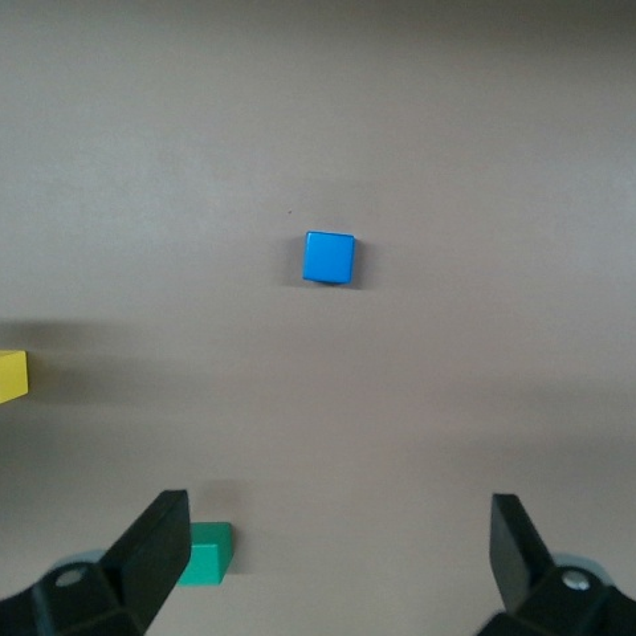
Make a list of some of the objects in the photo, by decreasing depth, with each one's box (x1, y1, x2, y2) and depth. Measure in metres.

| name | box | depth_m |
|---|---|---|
| teal cube | [178, 522, 233, 586] | 0.564 |
| blue cube | [302, 231, 355, 284] | 0.527 |

